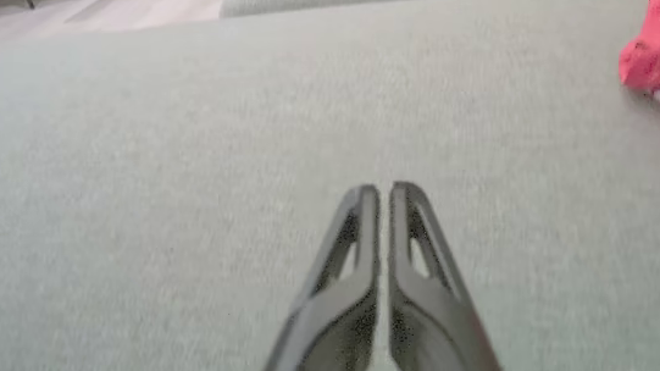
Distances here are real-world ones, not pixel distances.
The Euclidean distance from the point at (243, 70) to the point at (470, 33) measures one hundred sixty millimetres.
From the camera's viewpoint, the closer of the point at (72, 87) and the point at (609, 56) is the point at (609, 56).
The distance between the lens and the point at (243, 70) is four hundred twenty-six millimetres.
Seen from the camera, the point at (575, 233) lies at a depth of two hundred forty-four millimetres.
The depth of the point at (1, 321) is two hundred eighty-five millimetres.
